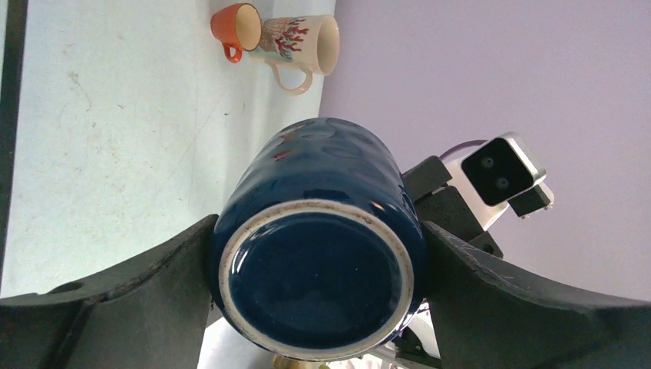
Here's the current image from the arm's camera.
Input: Identify the one closer to the camera: the spot at (587,240) or the spot at (215,52).
Output: the spot at (215,52)
Input: I want to know how far the orange cup at (237,26) is from the camera. (Unit: cm)
Output: 46.3 cm
Input: Can you see whether the spot at (332,193) or the spot at (351,87) is farther from the camera?
Output: the spot at (351,87)
Input: Tell me whether the spot at (231,305) is closer to the camera than the spot at (351,107). True or false?
Output: true
Input: Compute the norm of the vector from the spot at (587,240) to the orange cup at (237,26). (Unit: cm)
Output: 81.5 cm
Input: What's the depth of the spot at (380,156) in this frame? (Unit: cm)
Output: 14.7 cm
Input: Between the spot at (332,193) and the spot at (231,305), how far is it? (Unit: cm)
Output: 5.5 cm
